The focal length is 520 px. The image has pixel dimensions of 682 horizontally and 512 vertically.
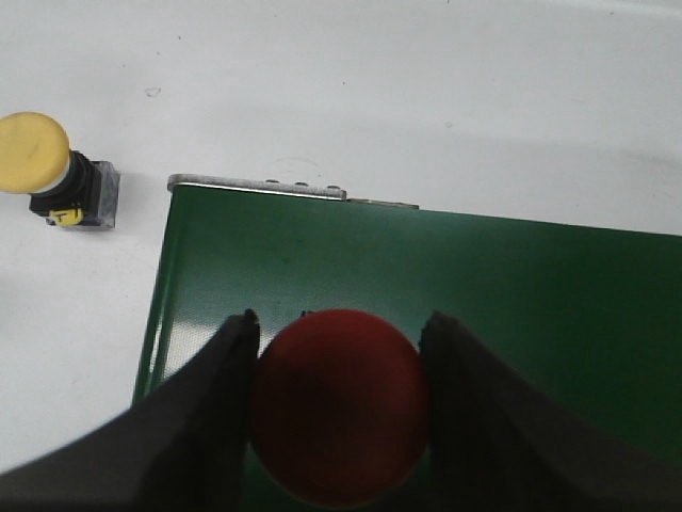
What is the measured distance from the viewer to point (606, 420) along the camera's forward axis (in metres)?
0.21

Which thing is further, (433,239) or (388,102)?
(388,102)

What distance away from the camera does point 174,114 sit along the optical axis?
1.039ft

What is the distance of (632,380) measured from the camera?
0.22 m

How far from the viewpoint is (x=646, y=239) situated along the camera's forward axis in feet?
0.77

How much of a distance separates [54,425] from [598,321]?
10.50 inches

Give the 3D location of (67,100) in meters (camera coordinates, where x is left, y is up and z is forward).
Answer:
(0.164, 0.079, 0.316)

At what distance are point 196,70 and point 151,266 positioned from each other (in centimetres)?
12.4

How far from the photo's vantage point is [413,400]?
111 mm

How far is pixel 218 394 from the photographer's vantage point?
0.09 metres

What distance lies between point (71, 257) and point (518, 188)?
25.9cm

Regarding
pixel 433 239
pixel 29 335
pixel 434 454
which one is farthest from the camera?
pixel 29 335

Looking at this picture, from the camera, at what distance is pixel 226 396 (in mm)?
96

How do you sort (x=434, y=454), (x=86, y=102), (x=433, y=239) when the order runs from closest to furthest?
(x=434, y=454) < (x=433, y=239) < (x=86, y=102)

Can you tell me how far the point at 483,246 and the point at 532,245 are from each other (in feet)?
0.07

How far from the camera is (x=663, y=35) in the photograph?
0.35m

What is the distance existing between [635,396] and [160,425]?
0.682ft

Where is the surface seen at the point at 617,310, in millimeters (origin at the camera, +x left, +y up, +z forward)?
(-118, -34, 226)

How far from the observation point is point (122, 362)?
0.28m

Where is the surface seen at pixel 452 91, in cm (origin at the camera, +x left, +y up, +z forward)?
(-6.9, 8.8, 32.9)

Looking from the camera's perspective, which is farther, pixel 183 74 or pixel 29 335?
pixel 183 74

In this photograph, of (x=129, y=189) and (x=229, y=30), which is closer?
(x=129, y=189)
